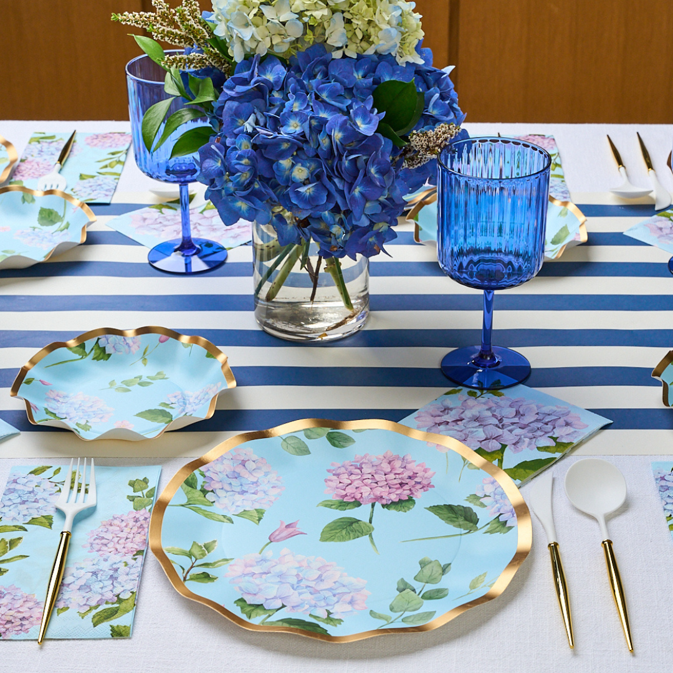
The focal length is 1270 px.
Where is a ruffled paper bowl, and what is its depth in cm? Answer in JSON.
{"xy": [123, 384], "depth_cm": 111.6}
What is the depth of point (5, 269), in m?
1.284
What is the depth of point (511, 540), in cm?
92.8
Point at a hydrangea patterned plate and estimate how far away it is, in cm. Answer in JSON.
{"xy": [341, 529], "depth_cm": 95.4}
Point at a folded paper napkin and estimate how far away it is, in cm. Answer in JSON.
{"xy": [509, 425], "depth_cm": 105.0}
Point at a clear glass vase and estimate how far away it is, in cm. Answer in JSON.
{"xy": [306, 289], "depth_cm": 115.7}
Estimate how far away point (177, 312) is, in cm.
121.8
